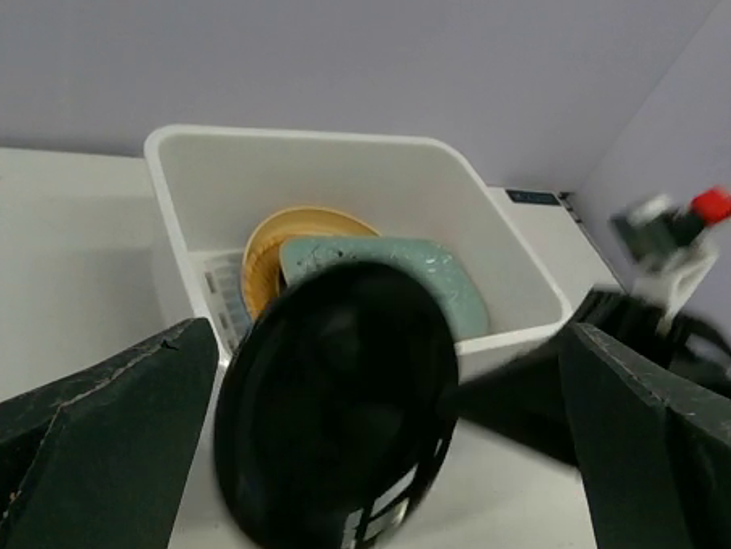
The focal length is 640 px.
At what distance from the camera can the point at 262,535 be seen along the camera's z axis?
28.1 cm

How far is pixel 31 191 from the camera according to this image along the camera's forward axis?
2.217ft

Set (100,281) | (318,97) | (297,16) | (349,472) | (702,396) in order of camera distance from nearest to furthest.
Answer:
(702,396)
(349,472)
(100,281)
(297,16)
(318,97)

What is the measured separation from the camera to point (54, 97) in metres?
0.682

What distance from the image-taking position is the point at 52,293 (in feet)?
1.981

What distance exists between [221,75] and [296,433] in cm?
53.5

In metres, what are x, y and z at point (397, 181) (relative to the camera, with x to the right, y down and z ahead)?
(0.037, -0.105, 0.717)

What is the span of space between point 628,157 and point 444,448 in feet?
2.703

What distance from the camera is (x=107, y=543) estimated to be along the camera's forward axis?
0.103m

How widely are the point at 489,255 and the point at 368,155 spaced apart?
0.166 metres

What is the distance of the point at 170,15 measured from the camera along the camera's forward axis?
649 mm

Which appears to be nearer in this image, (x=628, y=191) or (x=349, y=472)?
(x=349, y=472)

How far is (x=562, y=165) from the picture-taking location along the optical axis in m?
1.038

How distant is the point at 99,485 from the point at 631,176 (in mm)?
1041

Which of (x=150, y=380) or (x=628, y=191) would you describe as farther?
(x=628, y=191)

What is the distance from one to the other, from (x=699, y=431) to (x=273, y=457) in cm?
23.0

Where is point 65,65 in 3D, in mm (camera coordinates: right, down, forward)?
(-305, -213, 658)

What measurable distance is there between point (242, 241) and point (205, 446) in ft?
0.750

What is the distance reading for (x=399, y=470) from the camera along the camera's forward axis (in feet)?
1.066

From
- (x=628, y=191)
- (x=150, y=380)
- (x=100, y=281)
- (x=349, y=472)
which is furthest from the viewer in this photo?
(x=628, y=191)

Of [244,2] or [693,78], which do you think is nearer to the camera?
[244,2]

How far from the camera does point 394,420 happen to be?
12.64 inches

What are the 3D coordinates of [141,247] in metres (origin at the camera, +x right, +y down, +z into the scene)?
(-0.233, -0.028, 0.675)
